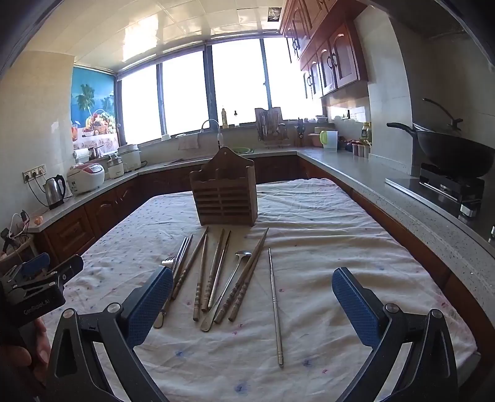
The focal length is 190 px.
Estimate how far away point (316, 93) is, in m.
1.411
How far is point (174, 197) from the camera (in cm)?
74.1
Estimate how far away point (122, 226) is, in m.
0.520
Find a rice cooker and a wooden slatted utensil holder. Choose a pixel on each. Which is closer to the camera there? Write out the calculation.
Rice cooker: pixel (93, 173), depth ≈ 101.4 cm
Wooden slatted utensil holder: pixel (224, 186), depth ≈ 42.5 cm
Comparison: 42.5 < 101.4
Closer to the camera: wooden slatted utensil holder
